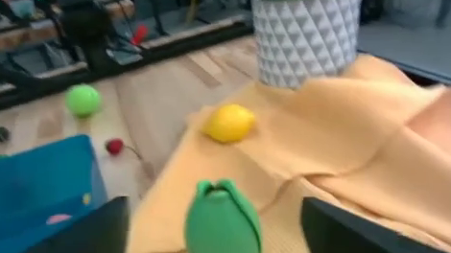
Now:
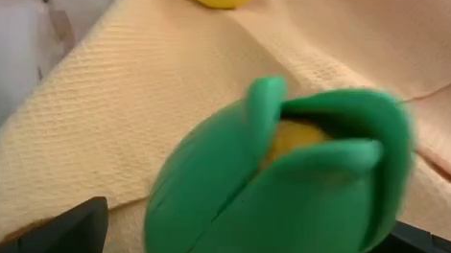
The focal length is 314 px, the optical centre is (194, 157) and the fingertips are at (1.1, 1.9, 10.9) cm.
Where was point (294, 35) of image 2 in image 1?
[272, 150]
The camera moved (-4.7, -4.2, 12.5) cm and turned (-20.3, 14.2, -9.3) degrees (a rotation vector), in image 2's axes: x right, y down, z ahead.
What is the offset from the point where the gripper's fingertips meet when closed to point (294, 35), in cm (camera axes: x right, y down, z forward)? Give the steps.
In image 1: (272, 150)
Lens distortion: small
With the camera's turn undone = (272, 150) rotated by (20.3, -14.2, 9.3) degrees = (204, 42)
Disparity in x = 204 - 294 = -90 px
Pixels from centre = 204 - 194 = 10 px
Depth = (focal length × move right - pixels from centre × move ahead) / disparity = (314 × (-4.7) - 10 × 12.5) / (-90) = (-1475.8 - 125) / (-90) = -1600.8 / (-90) = 17.8 cm
Right of the camera = (x - centre x) × depth / focal length = (294 - 194) × 17.8 / 314 = 5.7 cm
Down from the camera = (y - centre y) × depth / focal length = (35 - 157) × 17.8 / 314 = -6.9 cm
Offset = (right, down, depth) - fingertips = (5.7, -6.9, 17.8) - (1.1, 1.9, 10.9) = (4.6, -8.8, 6.9) cm
Between the fingers? no
